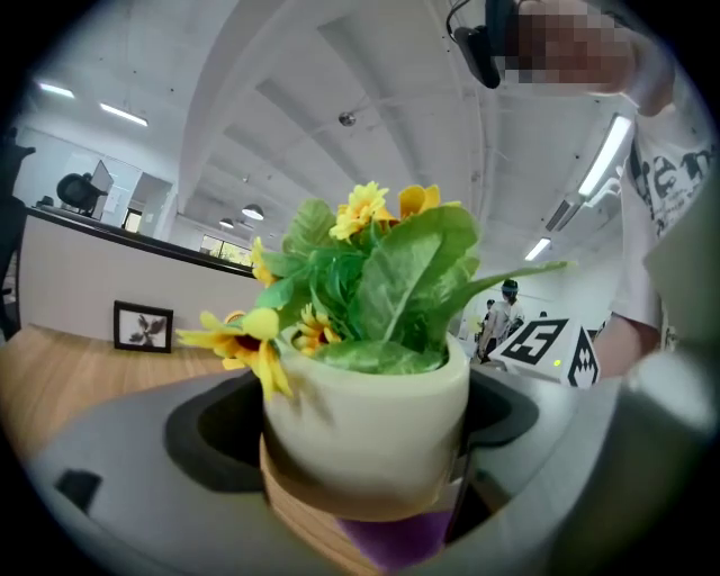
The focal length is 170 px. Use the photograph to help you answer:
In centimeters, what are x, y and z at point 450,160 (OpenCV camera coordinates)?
(155.0, -217.5, 233.1)

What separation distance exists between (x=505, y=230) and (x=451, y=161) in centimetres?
242.3

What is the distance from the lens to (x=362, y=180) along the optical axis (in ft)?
11.701

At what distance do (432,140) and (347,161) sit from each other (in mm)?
1783

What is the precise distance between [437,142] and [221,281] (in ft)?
10.720

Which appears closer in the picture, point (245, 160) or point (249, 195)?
point (245, 160)

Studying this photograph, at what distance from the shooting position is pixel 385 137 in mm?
2289

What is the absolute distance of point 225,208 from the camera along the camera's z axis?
4.555m

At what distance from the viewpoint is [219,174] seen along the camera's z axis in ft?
10.922

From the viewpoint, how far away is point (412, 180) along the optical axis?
9.807 feet

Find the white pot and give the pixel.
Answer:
[371,411]

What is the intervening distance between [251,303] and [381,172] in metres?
3.737

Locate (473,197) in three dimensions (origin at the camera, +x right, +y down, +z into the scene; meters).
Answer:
(2.158, -1.704, 2.696)

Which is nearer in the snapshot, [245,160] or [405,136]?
[405,136]

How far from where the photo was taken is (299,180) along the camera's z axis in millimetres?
3738

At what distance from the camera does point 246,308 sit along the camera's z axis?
477 millimetres

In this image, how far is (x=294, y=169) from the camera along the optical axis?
10.993 ft

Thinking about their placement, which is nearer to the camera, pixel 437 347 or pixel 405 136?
pixel 437 347
